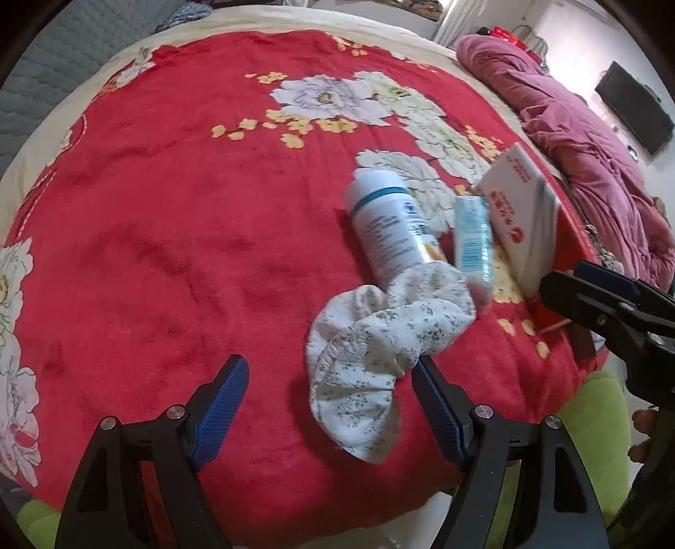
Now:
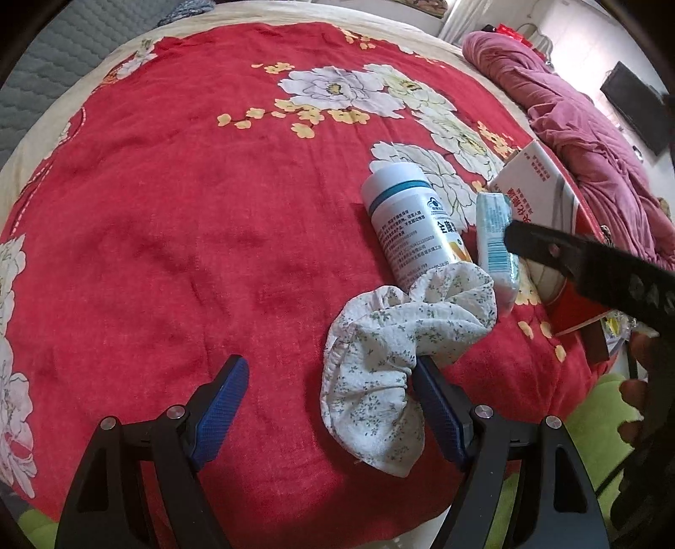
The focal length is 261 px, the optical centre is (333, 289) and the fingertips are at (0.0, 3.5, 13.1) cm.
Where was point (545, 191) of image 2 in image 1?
[526, 193]
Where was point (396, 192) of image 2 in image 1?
[375, 198]
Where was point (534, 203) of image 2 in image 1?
[516, 204]
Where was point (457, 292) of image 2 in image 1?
[434, 288]
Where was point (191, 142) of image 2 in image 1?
[187, 153]
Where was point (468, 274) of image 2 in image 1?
[443, 272]
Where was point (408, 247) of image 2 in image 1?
[384, 249]
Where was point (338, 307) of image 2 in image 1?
[320, 305]
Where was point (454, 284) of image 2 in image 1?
[431, 281]
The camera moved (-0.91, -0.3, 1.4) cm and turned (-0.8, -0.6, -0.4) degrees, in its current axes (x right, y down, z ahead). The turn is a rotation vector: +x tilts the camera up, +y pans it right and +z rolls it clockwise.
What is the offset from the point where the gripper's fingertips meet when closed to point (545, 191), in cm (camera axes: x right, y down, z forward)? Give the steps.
In image 1: (526, 193)
Lens distortion: too large to triangulate
Depth ≈ 16.9 cm
Right of the camera ≈ 19.7 cm
Down from the camera ≈ -9.0 cm
Offset = (right, down, depth) - fingertips = (19.7, -9.0, 16.9) - (0.0, 3.5, 13.1) = (19.7, -12.5, 3.8) cm
If I closed now, would that point be between the fingertips? no
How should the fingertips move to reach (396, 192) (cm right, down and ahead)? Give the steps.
In image 1: (375, 198)
Lens distortion: too large to triangulate
Depth ≈ 14.4 cm
Right of the camera ≈ 3.8 cm
Down from the camera ≈ -5.7 cm
Offset = (right, down, depth) - fingertips = (3.8, -5.7, 14.4) - (0.0, 3.5, 13.1) = (3.8, -9.2, 1.3) cm
If I closed now, would that point be between the fingertips? no
